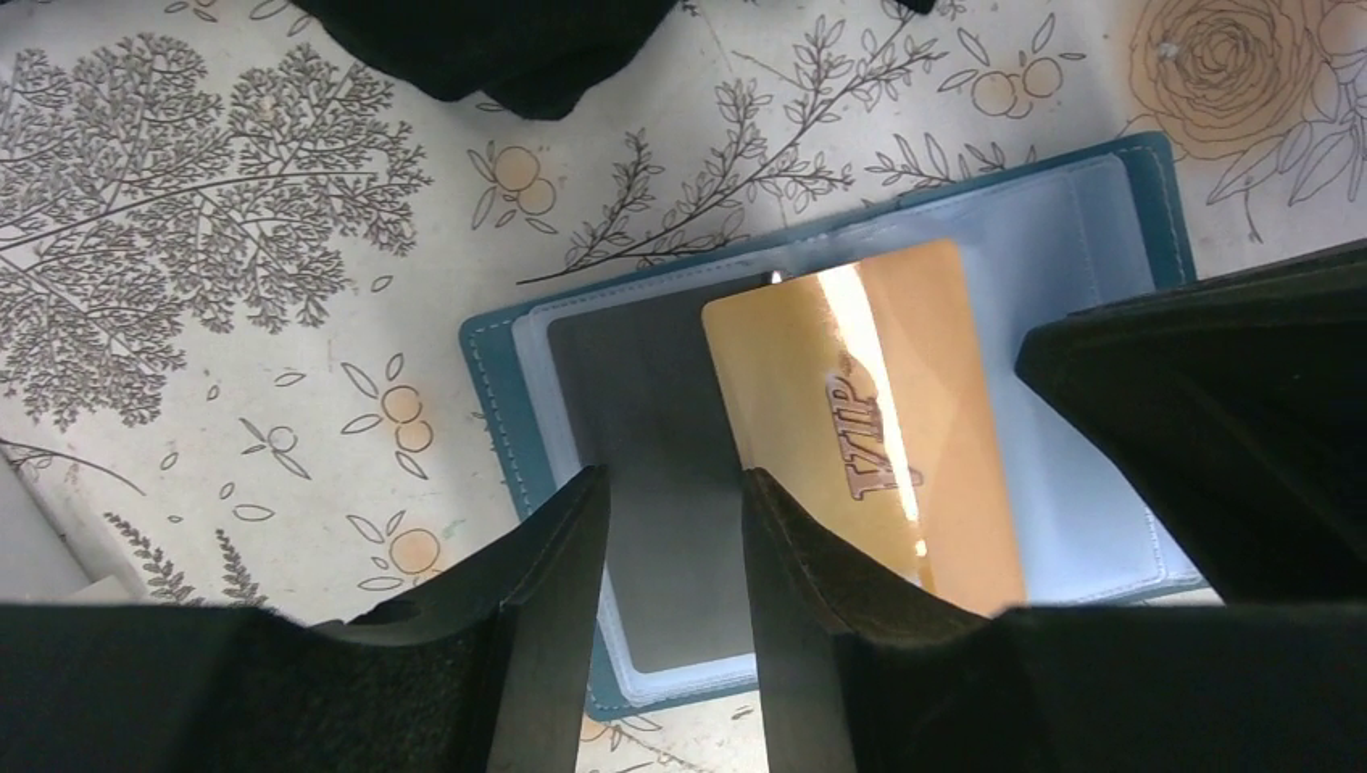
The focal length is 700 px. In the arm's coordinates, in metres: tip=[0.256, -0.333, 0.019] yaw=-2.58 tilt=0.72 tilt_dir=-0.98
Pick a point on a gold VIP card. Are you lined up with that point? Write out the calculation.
Gold VIP card: at (847, 361)
Spot straight below the gripper: (677, 471)
Offset right in the image ≈ 0.036 m
Offset up in the image ≈ 0.026 m
Image right, in the arm's axes = (cos(yaw), sin(yaw)) = (cos(-2.58), sin(-2.58)) = (-0.846, -0.533)
Image up, in the arm's axes = (-sin(yaw), cos(yaw)) = (0.533, -0.846)
Move = offset right · image right + offset up · image up = 0.036 · (-0.846, -0.533) + 0.026 · (0.533, -0.846) = (-0.017, -0.041) m
Target = tip + move = (0.256, -0.333) + (-0.017, -0.041) = (0.239, -0.374) m
Distance to move = √((-0.017)² + (-0.041)²) = 0.044 m
Lined up (within 0.02 m)? 0.044 ≥ 0.02, so no
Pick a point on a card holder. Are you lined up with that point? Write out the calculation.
Card holder: at (1066, 232)
Spot straight below the gripper: (677, 471)
Offset right in the image ≈ 0.082 m
Offset up in the image ≈ 0.053 m
Image right, in the arm's axes = (cos(yaw), sin(yaw)) = (cos(-2.58), sin(-2.58)) = (-0.846, -0.533)
Image up, in the arm's axes = (-sin(yaw), cos(yaw)) = (0.533, -0.846)
Move = offset right · image right + offset up · image up = 0.082 · (-0.846, -0.533) + 0.053 · (0.533, -0.846) = (-0.041, -0.089) m
Target = tip + move = (0.256, -0.333) + (-0.041, -0.089) = (0.215, -0.422) m
Distance to move = √((-0.041)² + (-0.089)²) = 0.098 m
Lined up (within 0.02 m)? 0.098 ≥ 0.02, so no
